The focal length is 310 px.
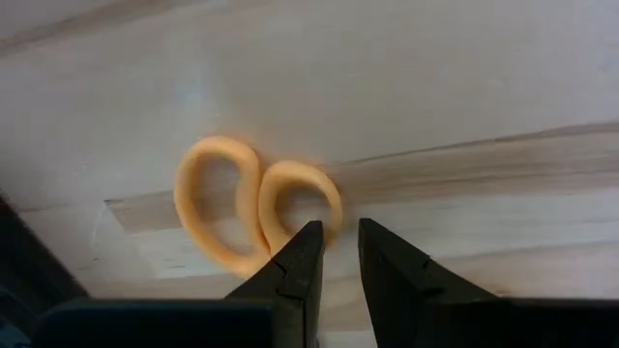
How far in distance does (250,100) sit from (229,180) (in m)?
0.029

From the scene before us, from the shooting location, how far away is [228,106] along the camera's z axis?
0.090m

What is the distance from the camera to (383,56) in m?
0.078

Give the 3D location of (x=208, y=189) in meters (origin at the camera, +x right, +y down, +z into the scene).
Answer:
(-0.035, 0.004, 0.106)

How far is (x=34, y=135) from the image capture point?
10.4cm

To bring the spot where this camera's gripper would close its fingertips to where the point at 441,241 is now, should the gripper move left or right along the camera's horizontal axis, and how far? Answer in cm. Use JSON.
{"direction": "right", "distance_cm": 3.4}

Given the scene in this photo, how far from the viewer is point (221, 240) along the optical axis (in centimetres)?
11.9

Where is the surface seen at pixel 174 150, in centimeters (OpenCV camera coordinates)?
(-4.4, -0.9, 10.0)

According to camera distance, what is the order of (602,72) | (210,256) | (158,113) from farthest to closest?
(210,256), (158,113), (602,72)

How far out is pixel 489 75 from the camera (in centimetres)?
7.7

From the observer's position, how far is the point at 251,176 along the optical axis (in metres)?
0.099

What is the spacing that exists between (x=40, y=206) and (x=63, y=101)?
53 millimetres

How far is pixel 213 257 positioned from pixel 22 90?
8.0cm

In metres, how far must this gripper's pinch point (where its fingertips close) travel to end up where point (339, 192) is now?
0.016

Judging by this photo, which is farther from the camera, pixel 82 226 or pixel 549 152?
pixel 82 226

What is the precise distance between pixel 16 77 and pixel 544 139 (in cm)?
15.3

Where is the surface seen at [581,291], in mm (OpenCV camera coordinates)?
(97, 41, 111)

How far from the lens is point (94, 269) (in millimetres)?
139

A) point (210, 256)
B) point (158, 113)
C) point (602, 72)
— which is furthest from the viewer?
point (210, 256)

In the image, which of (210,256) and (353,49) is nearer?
(353,49)

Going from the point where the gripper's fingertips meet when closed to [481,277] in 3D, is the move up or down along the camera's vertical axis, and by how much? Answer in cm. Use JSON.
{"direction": "down", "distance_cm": 1.8}

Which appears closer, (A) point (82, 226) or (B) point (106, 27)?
(B) point (106, 27)

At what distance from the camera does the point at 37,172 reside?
0.369 feet

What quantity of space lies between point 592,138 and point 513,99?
2.5 centimetres

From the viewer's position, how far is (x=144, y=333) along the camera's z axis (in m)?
0.036

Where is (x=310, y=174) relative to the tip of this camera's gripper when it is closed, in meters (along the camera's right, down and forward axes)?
(-0.011, -0.020, -0.014)

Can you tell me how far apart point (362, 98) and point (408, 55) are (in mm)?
15
